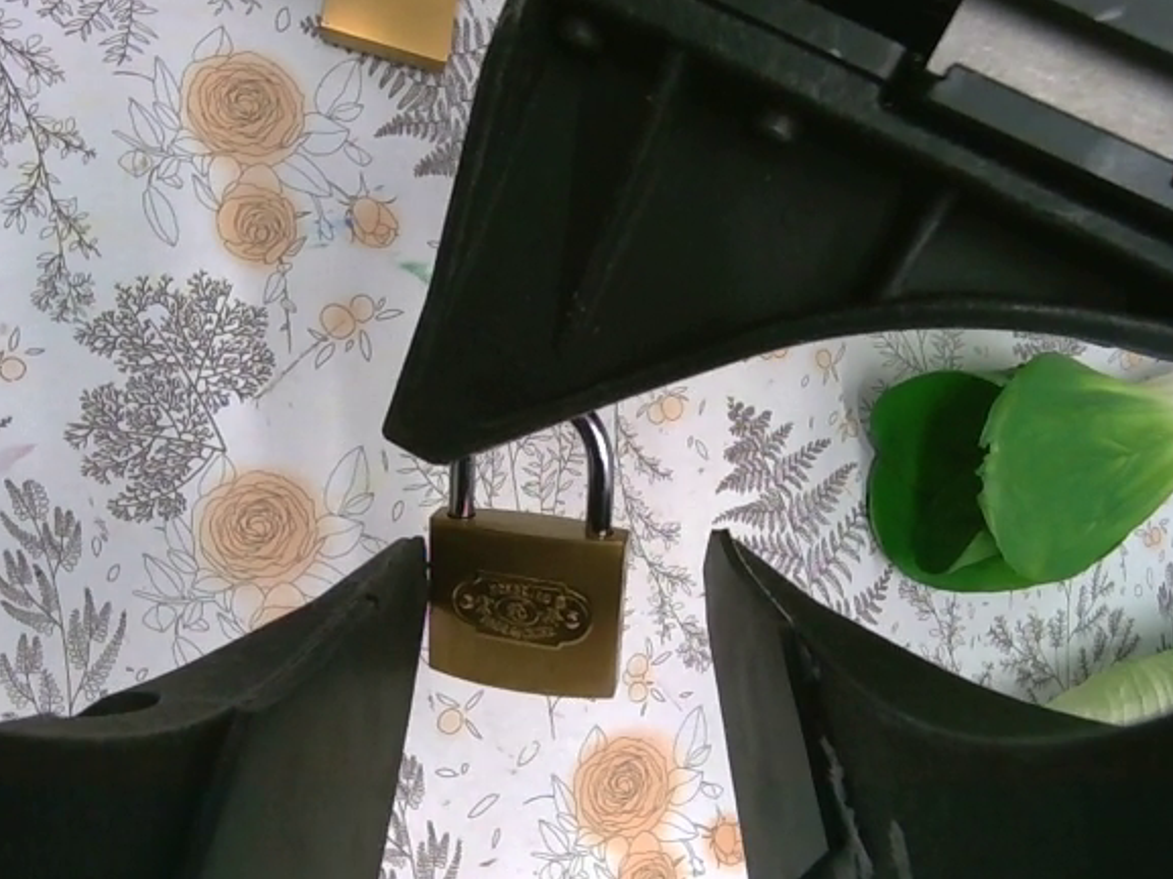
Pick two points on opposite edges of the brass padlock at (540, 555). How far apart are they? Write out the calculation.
Actual size ≈ 3.5 cm
Opposite edges: (431, 555), (625, 555)
Apparent size = 625 - 431 = 194 px
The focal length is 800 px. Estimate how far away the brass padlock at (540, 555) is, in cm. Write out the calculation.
Depth = focal length × actual size / apparent size = 800 × 3.5 / 194 = 14.4 cm
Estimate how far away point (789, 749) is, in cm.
9.1
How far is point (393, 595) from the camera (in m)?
0.121
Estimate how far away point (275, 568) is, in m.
0.275
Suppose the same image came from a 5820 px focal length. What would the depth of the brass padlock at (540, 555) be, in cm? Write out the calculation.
Depth = focal length × actual size / apparent size = 5820 × 3.5 / 194 = 105.0 cm
